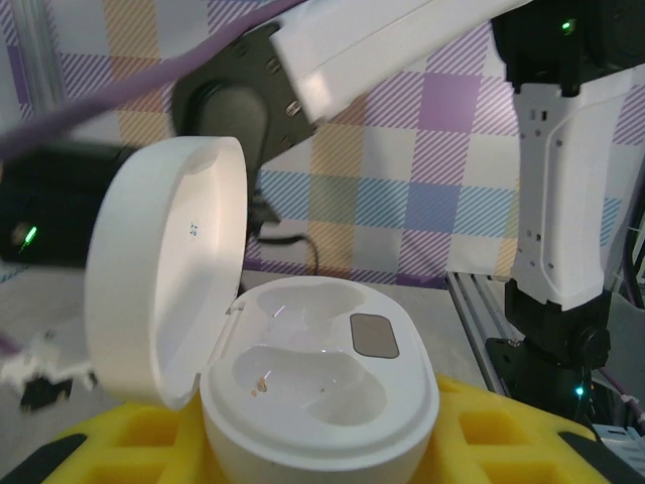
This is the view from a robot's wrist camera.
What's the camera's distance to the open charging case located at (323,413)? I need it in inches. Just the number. 2.4
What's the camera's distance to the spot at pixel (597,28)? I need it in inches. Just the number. 9.3
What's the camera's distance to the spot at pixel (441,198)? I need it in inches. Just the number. 27.2
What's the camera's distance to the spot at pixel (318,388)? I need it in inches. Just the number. 2.5
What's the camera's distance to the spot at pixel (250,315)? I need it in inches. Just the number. 3.1
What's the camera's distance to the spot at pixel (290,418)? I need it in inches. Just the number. 2.1
